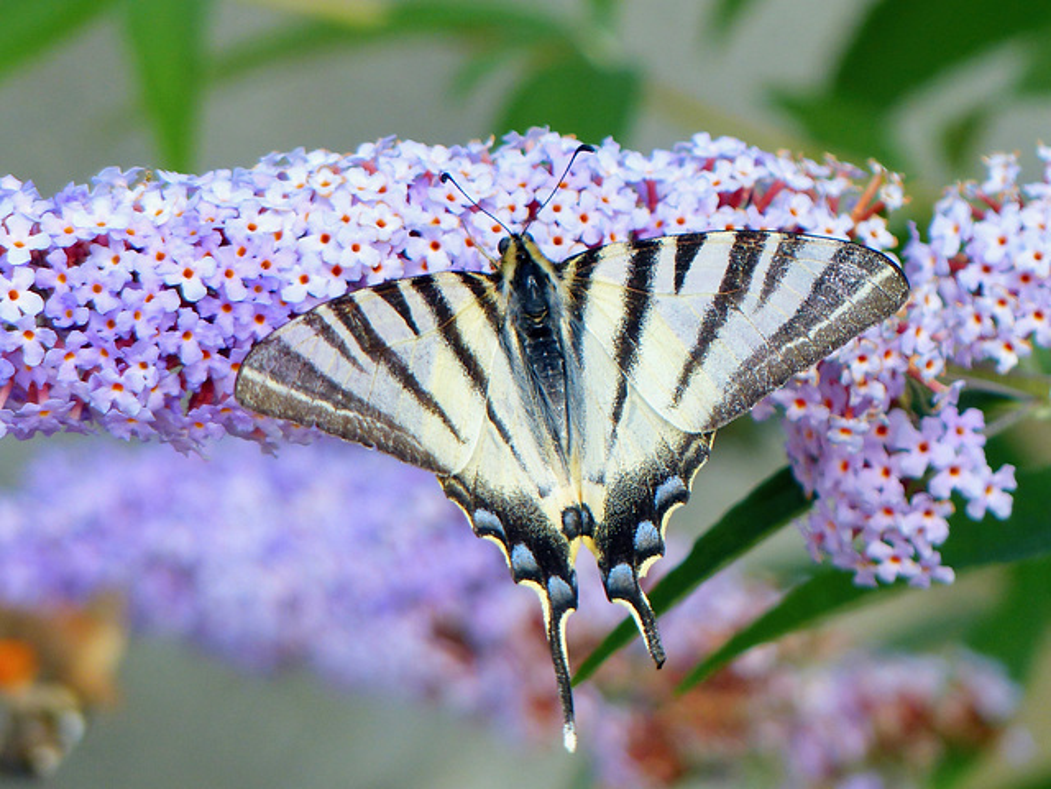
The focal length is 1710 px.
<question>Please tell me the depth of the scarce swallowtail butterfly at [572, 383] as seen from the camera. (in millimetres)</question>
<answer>About 189mm.</answer>
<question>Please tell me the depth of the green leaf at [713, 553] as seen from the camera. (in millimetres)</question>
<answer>About 184mm.</answer>
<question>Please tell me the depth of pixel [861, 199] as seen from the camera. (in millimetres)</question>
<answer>About 188mm.</answer>
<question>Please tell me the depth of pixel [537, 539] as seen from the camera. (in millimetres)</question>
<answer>About 191mm.</answer>
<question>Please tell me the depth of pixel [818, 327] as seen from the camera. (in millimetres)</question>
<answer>About 174mm.</answer>
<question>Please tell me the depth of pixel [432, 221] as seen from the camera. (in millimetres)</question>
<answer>About 181mm.</answer>
